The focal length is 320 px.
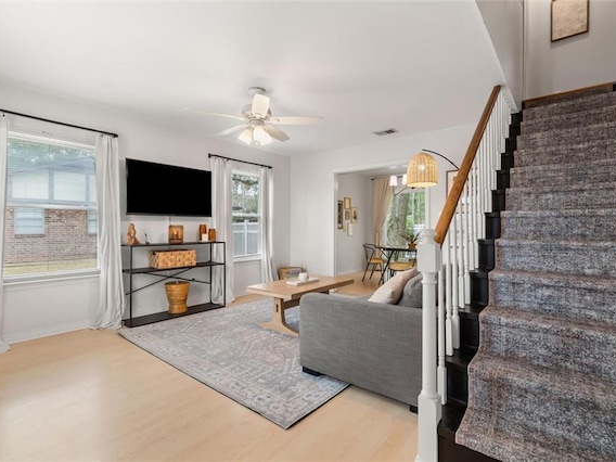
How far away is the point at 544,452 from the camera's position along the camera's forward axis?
1275 millimetres

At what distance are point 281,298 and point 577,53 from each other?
4950 mm

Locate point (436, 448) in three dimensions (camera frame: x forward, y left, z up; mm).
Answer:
(1486, -609, -1028)

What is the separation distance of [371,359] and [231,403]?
1016 mm

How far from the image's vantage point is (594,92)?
3349 millimetres

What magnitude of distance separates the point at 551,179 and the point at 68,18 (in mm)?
3876

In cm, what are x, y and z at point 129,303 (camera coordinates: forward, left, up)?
(411, 226, -91)

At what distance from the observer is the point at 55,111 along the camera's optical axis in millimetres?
3735

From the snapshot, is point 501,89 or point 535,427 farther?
point 501,89

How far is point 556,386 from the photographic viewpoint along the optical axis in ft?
4.48

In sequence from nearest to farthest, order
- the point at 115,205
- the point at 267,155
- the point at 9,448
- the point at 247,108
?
the point at 9,448
the point at 247,108
the point at 115,205
the point at 267,155

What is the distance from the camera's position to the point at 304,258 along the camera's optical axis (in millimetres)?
6439

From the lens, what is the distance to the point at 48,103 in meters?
3.69

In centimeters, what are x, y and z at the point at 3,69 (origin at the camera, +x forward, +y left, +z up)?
(309, 285, 151)

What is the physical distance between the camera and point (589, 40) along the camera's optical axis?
399 cm

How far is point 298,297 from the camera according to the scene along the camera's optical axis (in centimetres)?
348

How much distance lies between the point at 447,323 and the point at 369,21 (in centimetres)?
209

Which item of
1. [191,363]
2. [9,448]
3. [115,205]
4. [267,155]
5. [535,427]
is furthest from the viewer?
[267,155]

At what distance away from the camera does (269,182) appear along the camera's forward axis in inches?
240

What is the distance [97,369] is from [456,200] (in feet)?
10.3

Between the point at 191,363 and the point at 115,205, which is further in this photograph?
the point at 115,205

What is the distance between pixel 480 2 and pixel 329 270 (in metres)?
4.67

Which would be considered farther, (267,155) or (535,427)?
(267,155)
